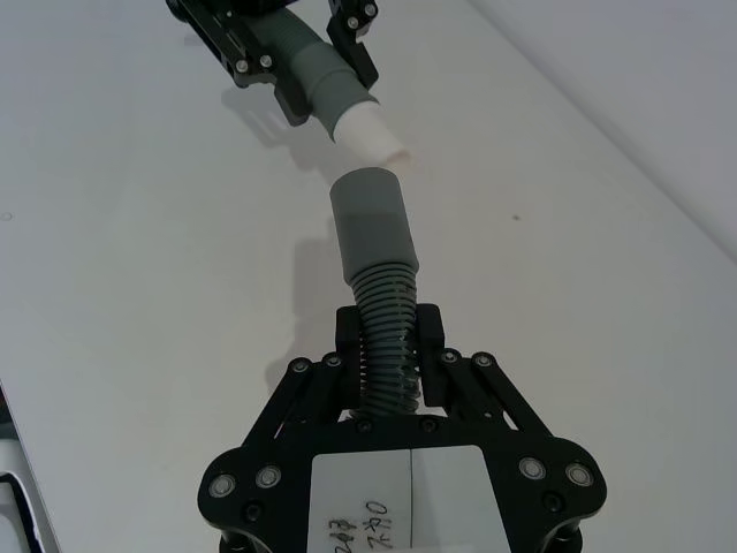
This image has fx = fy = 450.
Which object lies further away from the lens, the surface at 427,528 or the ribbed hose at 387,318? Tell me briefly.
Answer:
The ribbed hose at 387,318 is deeper.
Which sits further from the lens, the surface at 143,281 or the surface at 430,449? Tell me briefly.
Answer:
I think the surface at 143,281.
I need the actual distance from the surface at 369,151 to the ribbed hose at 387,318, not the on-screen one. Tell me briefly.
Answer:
Looks like 6.4 cm.
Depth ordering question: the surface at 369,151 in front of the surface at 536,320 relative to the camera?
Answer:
yep
